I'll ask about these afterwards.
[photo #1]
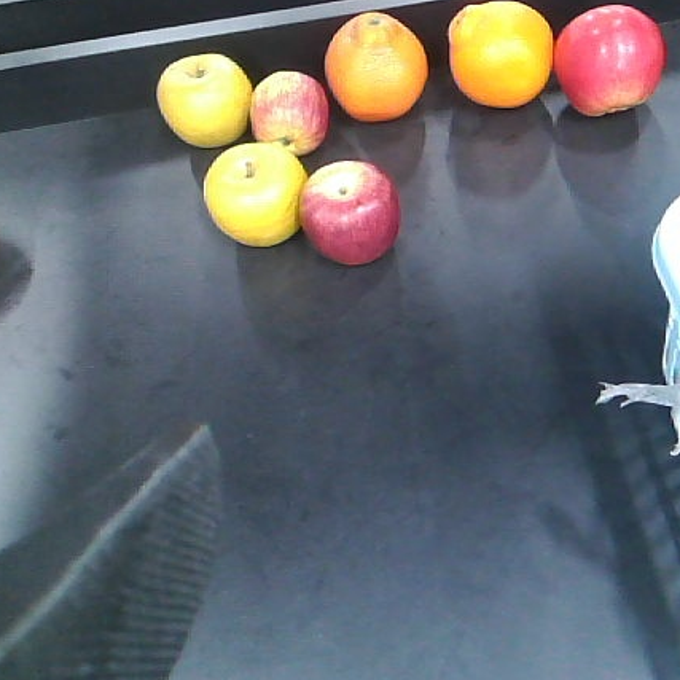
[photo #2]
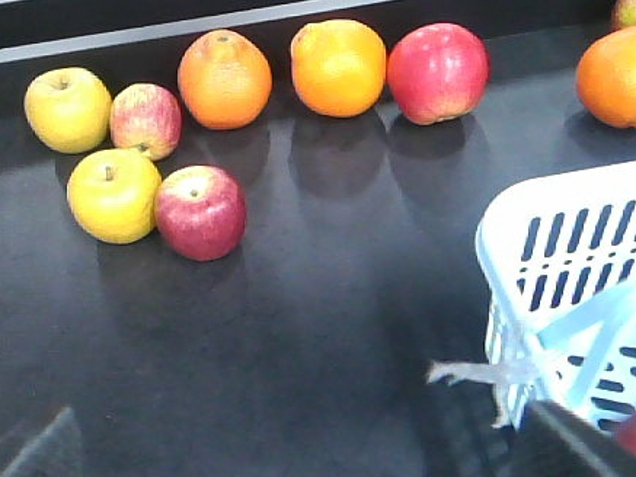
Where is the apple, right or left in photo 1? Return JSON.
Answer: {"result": "right"}
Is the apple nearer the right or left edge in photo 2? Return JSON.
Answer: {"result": "right"}
